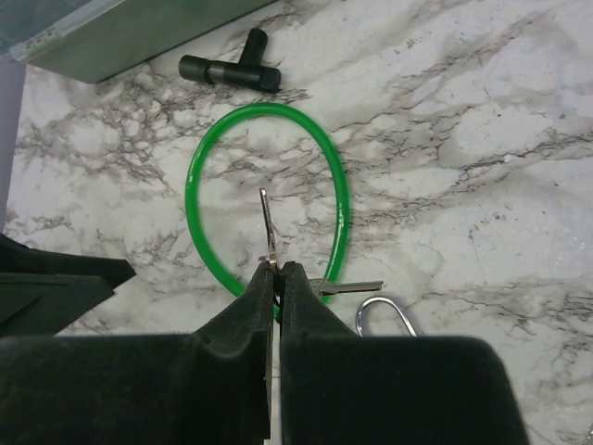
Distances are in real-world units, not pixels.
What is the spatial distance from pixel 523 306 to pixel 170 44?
0.467 meters

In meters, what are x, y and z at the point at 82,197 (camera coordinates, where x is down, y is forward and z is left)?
(-0.039, 0.512, 0.309)

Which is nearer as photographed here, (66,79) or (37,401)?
(37,401)

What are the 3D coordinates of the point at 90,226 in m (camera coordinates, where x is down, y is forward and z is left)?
(0.002, 0.498, 0.289)

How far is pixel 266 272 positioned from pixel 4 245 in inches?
9.16

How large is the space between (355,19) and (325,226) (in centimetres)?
20.2

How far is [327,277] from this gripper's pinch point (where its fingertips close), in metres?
0.184

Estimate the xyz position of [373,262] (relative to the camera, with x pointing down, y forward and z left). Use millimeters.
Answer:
(33, 319, -65)

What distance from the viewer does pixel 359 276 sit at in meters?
0.323

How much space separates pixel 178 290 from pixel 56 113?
1.232ft

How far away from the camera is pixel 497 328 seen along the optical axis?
0.894ft

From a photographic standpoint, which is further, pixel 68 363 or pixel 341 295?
pixel 341 295

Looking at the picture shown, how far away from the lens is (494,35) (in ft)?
0.959

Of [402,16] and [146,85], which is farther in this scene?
[146,85]

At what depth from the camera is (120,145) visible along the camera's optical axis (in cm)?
48.6

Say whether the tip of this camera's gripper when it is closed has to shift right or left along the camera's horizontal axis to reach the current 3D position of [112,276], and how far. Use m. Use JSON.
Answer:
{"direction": "left", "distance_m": 0.130}

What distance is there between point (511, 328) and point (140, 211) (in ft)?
1.365

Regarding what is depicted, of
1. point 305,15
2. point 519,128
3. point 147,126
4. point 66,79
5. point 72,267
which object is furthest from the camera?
point 66,79

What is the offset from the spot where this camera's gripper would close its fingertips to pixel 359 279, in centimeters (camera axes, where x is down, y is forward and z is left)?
(2.9, 17.4, -5.9)

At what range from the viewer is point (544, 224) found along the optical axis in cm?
26.5

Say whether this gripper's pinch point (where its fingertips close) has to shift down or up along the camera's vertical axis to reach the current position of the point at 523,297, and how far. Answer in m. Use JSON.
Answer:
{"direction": "down", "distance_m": 0.034}

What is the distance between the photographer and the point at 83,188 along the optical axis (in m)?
0.512

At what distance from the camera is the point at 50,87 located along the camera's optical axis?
576mm

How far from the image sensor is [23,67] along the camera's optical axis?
65.2cm

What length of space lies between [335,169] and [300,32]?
0.158m

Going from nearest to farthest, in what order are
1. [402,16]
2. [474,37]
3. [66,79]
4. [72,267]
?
1. [72,267]
2. [474,37]
3. [402,16]
4. [66,79]

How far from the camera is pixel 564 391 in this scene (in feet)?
0.823
